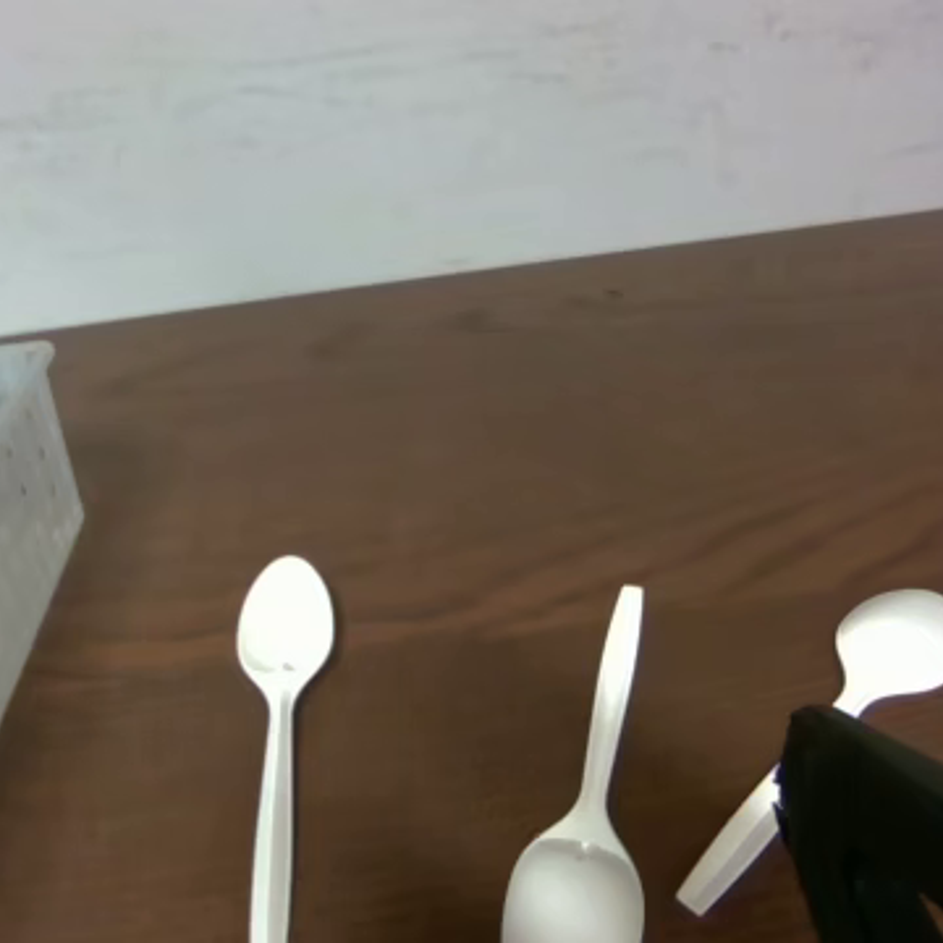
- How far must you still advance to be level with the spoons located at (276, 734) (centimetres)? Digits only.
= 16.6
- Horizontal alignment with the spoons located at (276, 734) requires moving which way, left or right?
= left
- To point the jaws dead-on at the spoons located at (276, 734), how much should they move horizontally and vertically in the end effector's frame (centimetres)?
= 3.3 left, 14.3 down
